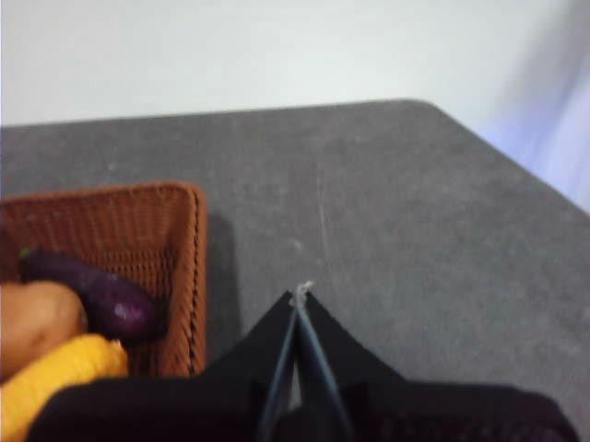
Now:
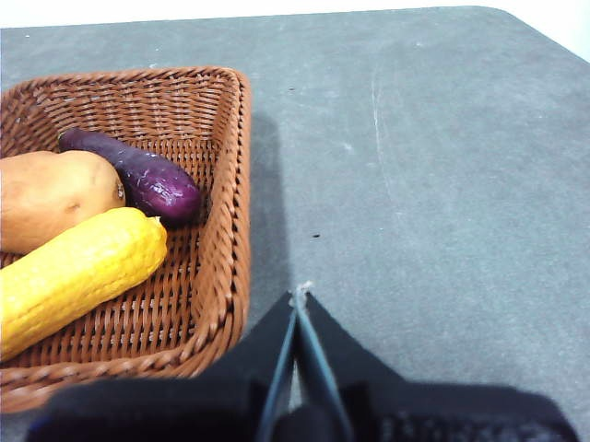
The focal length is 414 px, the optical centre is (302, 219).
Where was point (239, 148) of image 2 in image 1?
[195, 268]
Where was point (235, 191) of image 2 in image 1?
[192, 315]
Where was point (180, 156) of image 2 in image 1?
[139, 264]
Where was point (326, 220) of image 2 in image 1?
hidden
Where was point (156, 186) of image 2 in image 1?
[117, 309]
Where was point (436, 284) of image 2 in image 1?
hidden
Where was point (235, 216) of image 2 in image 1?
[192, 341]
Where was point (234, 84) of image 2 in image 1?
[190, 198]
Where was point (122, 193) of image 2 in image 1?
[85, 318]
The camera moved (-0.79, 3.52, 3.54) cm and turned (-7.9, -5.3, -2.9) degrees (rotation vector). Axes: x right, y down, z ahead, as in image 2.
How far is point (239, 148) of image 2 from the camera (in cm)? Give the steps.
In image 1: (195, 268)
Lens distortion: small
Corrected for the turn = (195, 268) rotated by (7.9, 5.3, 2.9) degrees = (235, 206)
Parallax in y = 206 - 148 = 58 px
Pixels from centre = 206 - 219 = -13 px
Depth = (focal length * move down - pixels from centre * move ahead) / parallax = (414 * 3.52 - (-13) * 3.54) / 58 = (1457.28 - (-46.02)) / 58 = 1503.3 / 58 = 25.9 cm
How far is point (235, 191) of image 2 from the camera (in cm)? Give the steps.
In image 1: (192, 315)
Lens distortion: small
Corrected for the turn = (192, 315) rotated by (7.9, 5.3, 2.9) degrees = (231, 251)
Parallax in y = 251 - 191 = 60 px
Pixels from centre = 251 - 219 = 32 px
Depth = (focal length * move down - pixels from centre * move ahead) / parallax = (414 * 3.52 - 32 * 3.54) / 60 = (1457.28 - 113.28) / 60 = 1344 / 60 = 22.4 cm
